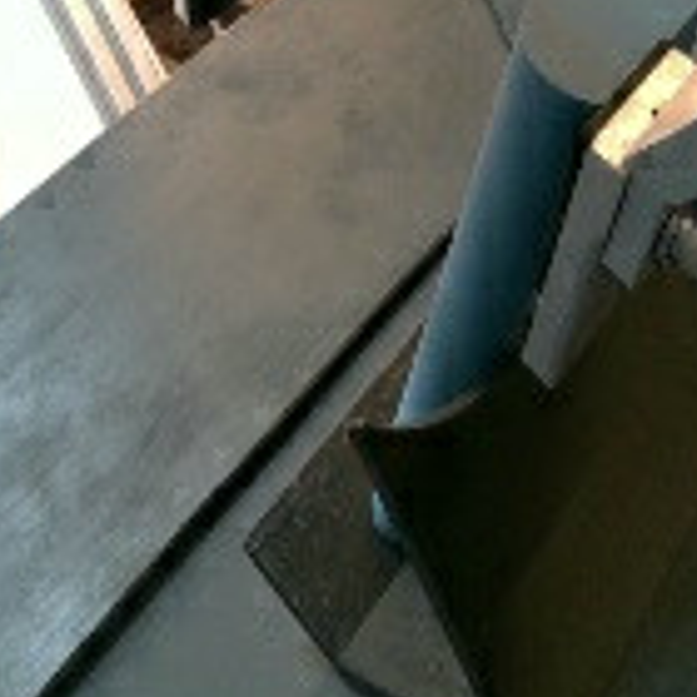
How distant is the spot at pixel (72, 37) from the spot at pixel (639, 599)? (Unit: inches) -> Approximately 19.5 inches.
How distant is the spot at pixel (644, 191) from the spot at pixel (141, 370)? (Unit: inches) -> Approximately 13.0 inches.
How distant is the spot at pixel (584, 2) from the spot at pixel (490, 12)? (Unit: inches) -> Approximately 17.5 inches.
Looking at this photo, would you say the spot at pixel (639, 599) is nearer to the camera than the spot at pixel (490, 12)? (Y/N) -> Y
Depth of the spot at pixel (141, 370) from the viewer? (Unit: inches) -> Depth: 15.7 inches.
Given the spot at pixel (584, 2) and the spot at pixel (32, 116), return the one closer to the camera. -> The spot at pixel (584, 2), by the look of it.
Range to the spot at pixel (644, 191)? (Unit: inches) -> About 4.1 inches from the camera.
